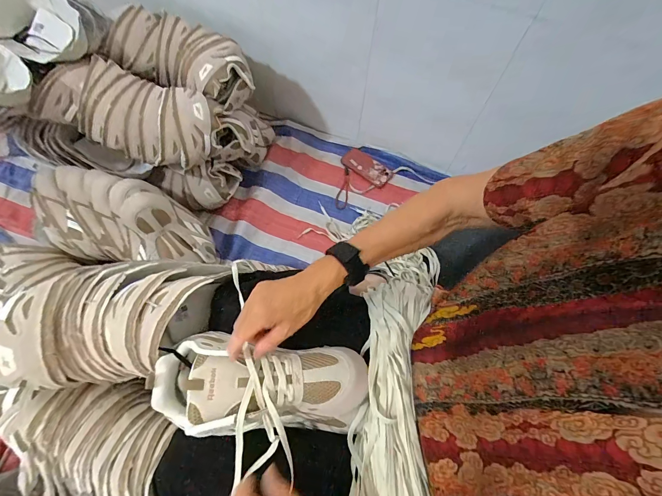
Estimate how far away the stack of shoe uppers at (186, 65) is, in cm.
71.3
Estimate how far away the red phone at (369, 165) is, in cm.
94.3
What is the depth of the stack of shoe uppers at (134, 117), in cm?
65.2
